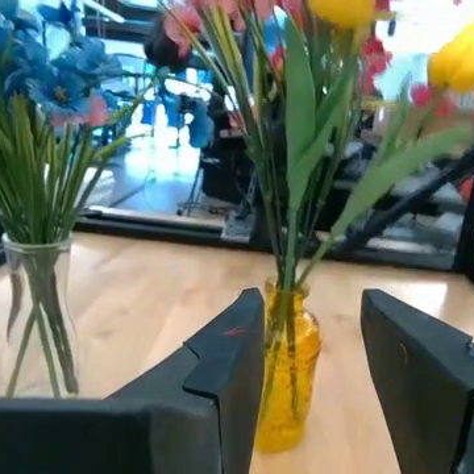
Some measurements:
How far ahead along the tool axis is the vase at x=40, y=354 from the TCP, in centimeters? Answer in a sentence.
Along the tool axis, the vase at x=40, y=354 sits beyond the tool tip by 17.4 centimeters.

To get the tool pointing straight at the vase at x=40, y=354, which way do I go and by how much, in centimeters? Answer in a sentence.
Getting the TCP in line with the vase at x=40, y=354 takes 18.7 centimeters left and 13.4 centimeters down.

